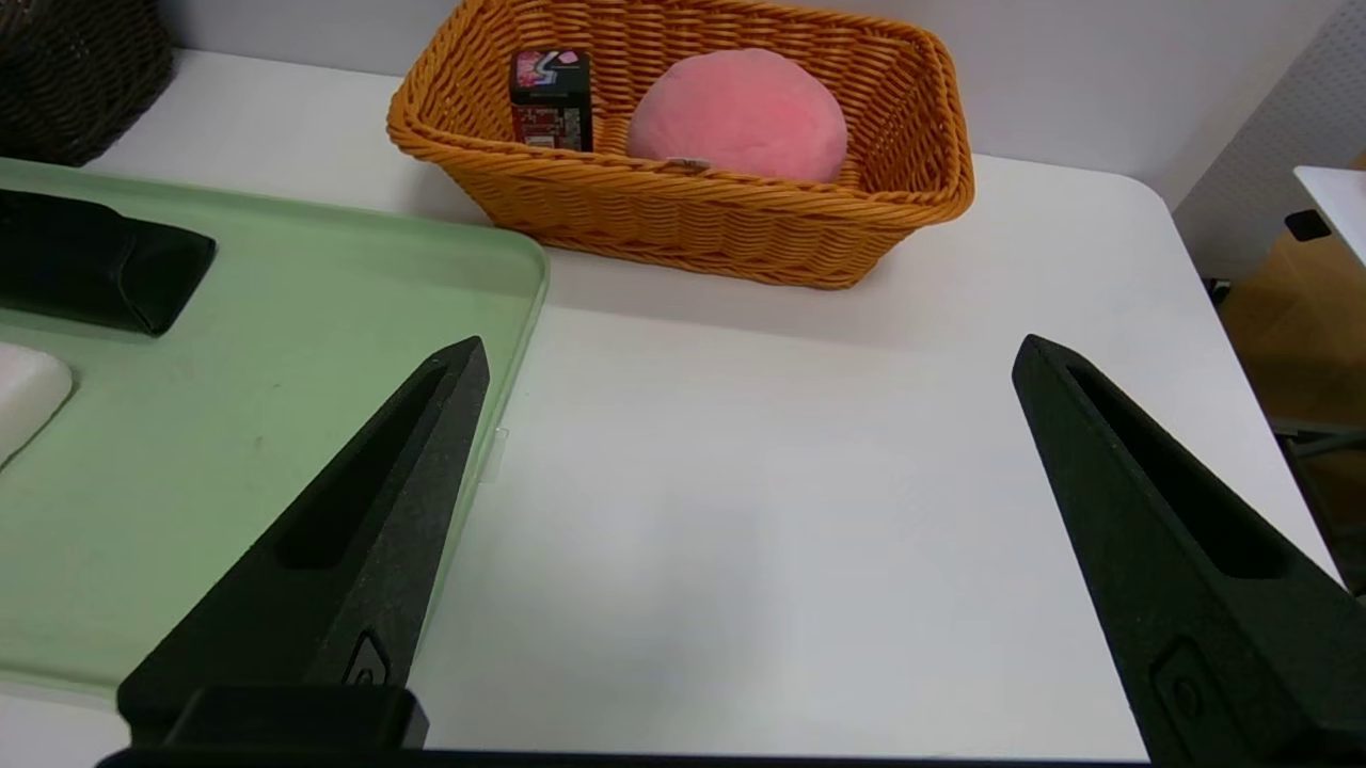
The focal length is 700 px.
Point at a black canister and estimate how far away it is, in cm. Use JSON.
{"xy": [552, 95], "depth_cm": 34.5}
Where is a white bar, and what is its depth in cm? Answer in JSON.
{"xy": [27, 390], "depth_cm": 30.6}
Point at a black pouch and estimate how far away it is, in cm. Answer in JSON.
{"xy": [84, 268], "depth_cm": 33.0}
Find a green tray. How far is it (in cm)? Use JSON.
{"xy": [267, 405], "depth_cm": 33.0}
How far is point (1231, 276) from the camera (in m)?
1.449
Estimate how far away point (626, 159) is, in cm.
32.2
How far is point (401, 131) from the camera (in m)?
0.329
